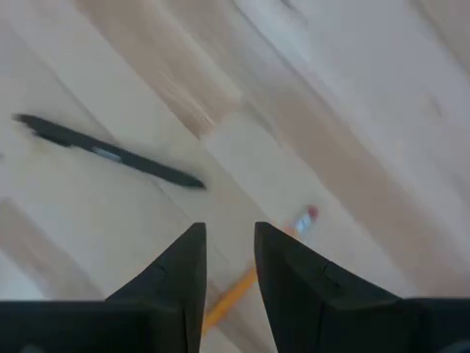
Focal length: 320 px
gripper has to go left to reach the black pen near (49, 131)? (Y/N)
Y
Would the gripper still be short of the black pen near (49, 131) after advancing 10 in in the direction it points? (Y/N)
N
